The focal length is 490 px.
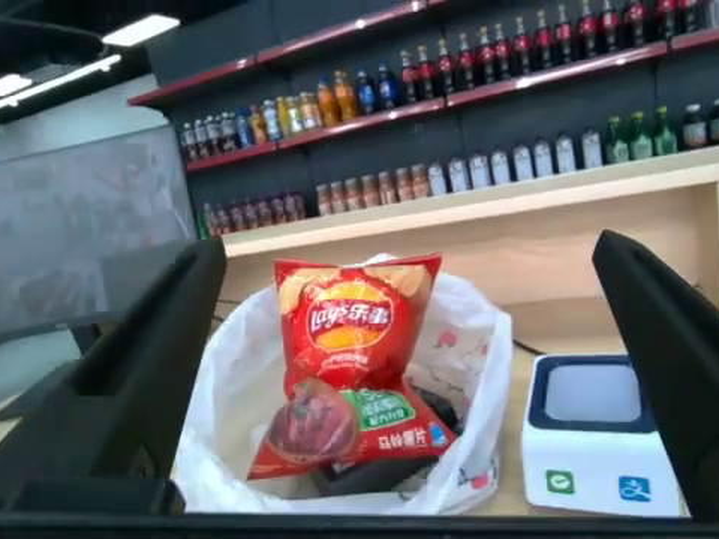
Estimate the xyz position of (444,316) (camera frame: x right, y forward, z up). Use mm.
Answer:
(88, 503, -49)

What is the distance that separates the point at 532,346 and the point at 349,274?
0.874 feet

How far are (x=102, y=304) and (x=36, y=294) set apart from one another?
9.9 cm

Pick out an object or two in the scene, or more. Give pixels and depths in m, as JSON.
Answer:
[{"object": "scanner", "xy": [592, 440], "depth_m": 0.307}]

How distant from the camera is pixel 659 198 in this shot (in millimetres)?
592

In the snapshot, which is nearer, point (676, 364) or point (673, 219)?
point (676, 364)

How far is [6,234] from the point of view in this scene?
750mm

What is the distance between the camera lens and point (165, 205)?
0.745 metres

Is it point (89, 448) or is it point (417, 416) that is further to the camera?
point (417, 416)

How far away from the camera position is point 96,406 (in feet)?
0.244

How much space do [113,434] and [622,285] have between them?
4.19 inches

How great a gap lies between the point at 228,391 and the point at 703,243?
55.5cm

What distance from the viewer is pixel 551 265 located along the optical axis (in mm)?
668

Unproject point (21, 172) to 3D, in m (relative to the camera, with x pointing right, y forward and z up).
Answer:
(-0.498, 0.745, 0.143)

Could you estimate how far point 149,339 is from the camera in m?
0.090

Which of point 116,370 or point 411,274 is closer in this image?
point 116,370

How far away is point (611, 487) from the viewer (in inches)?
11.96

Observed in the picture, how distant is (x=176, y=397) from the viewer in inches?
3.71
